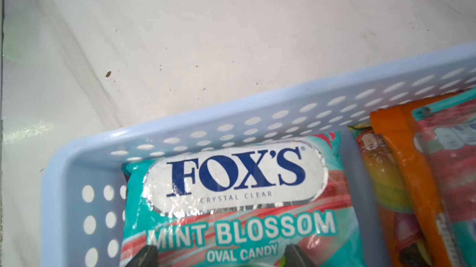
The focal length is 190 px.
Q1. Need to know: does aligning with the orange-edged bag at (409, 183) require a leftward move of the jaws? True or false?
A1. False

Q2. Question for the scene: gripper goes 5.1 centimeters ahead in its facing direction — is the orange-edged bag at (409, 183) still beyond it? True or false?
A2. False

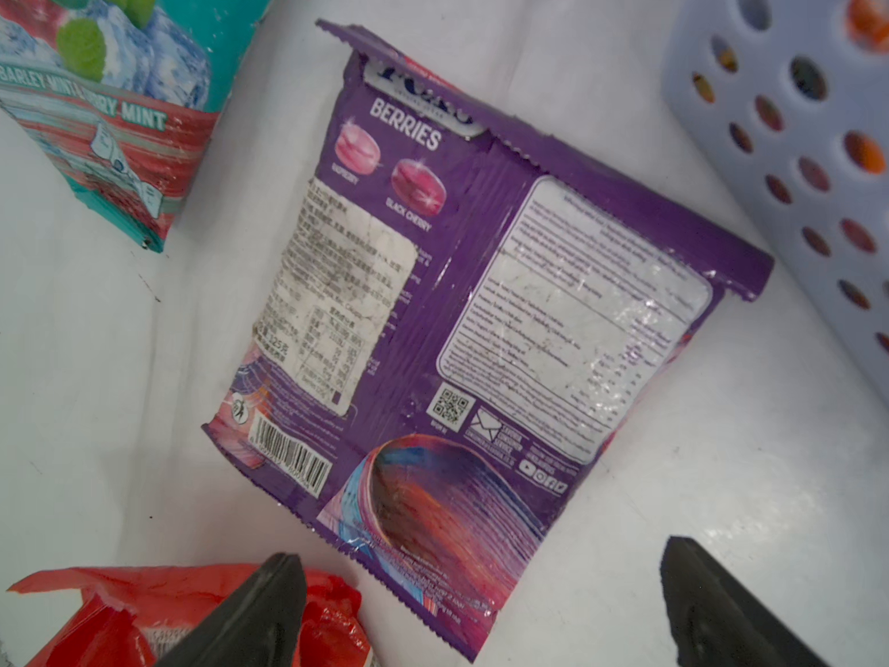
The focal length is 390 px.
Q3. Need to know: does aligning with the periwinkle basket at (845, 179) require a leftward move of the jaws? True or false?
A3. False

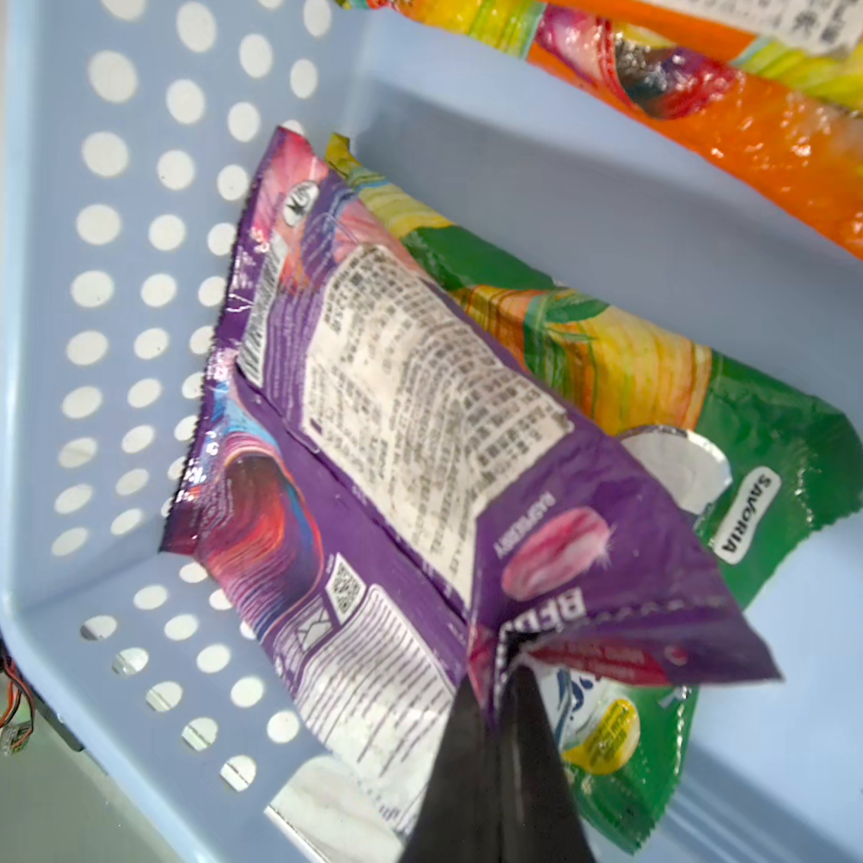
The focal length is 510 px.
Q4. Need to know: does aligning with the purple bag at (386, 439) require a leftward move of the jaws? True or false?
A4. True

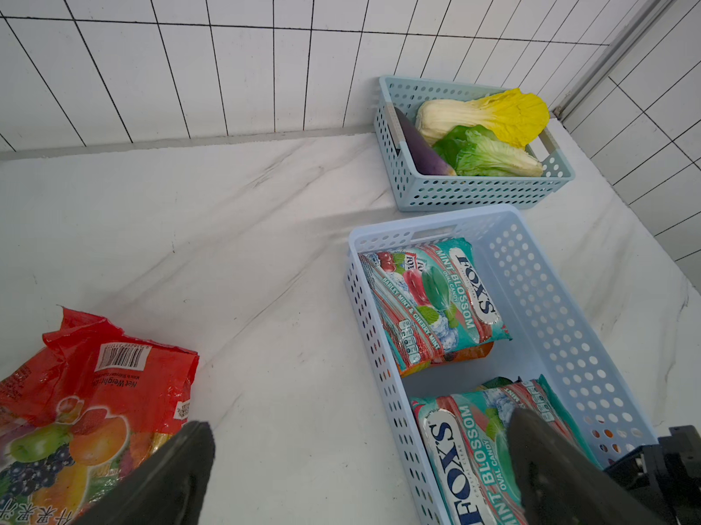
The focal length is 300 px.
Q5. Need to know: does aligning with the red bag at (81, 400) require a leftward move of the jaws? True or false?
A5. True

